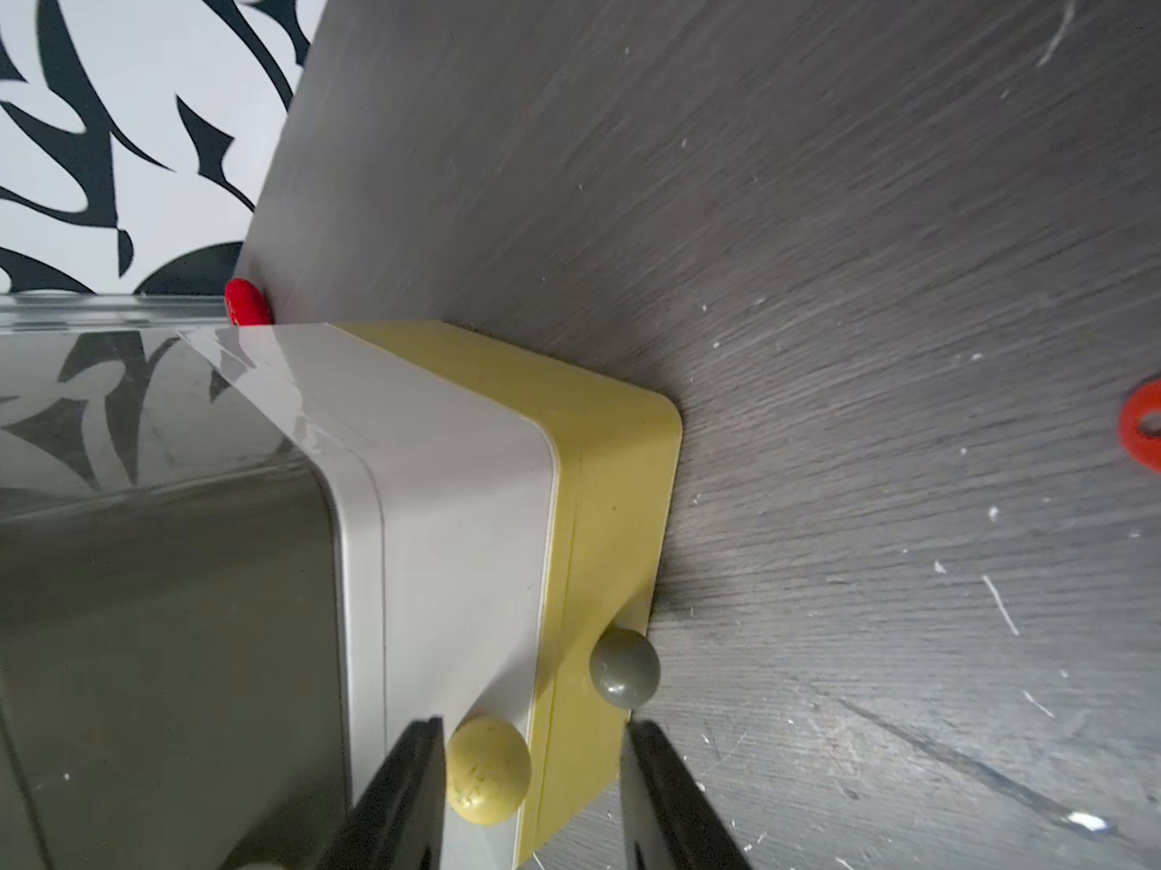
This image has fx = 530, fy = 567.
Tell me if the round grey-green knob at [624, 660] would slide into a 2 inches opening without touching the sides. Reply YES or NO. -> YES.
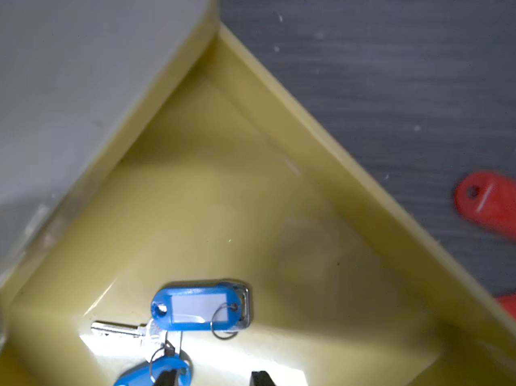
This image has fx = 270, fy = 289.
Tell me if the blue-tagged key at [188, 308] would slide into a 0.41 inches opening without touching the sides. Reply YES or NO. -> NO.
